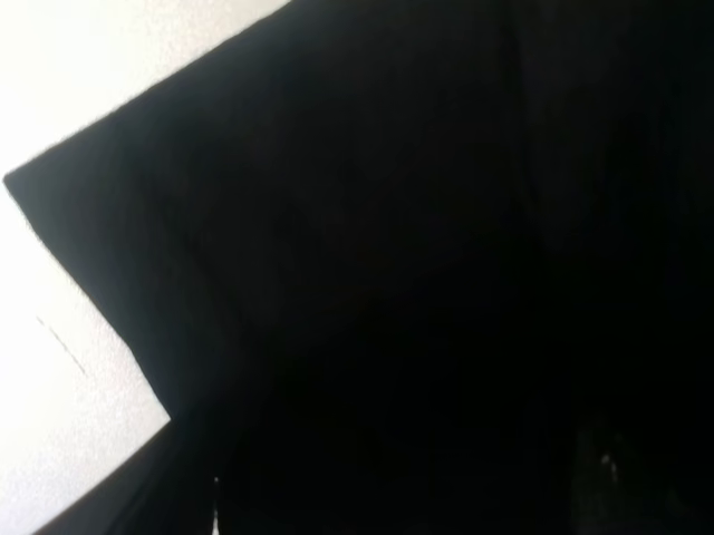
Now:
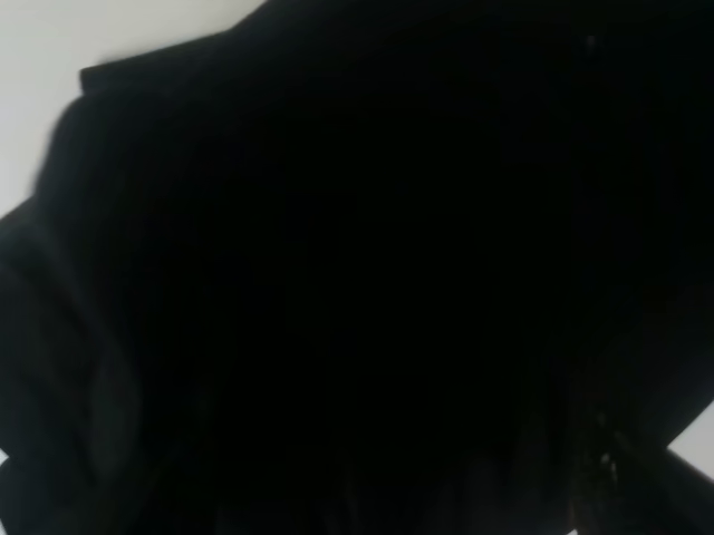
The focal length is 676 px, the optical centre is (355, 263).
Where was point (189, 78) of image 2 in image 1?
out of view
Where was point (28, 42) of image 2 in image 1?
out of view
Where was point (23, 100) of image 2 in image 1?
out of view
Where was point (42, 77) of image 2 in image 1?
out of view
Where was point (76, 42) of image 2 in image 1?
out of view
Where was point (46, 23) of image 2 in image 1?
out of view
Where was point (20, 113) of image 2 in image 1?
out of view
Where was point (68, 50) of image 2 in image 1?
out of view
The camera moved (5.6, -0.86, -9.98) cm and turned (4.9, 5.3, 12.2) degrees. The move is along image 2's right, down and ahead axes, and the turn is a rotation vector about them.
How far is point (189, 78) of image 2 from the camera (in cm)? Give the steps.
In image 1: out of view, so can't triangulate
Depth by eye ≈ 18.8 cm
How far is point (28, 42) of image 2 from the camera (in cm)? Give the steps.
In image 1: out of view, so can't triangulate
Depth by eye ≈ 19.3 cm
